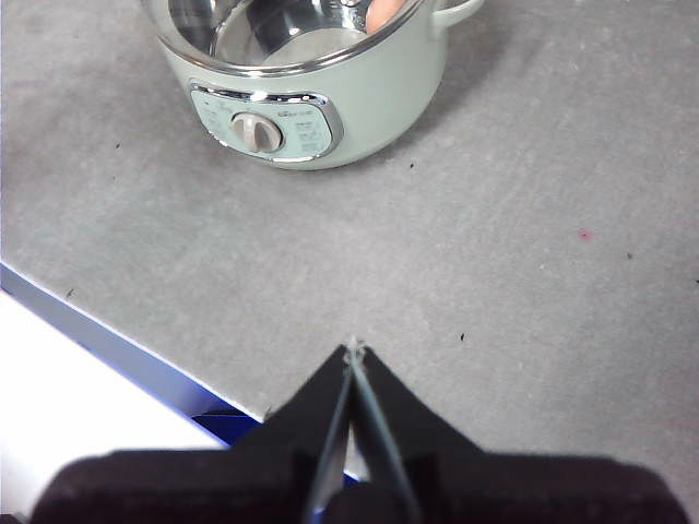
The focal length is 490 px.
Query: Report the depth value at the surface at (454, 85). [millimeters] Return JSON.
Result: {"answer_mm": 480}
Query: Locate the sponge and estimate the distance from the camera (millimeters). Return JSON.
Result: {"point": null, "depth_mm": null}
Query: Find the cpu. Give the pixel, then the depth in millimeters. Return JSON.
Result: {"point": null, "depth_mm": null}
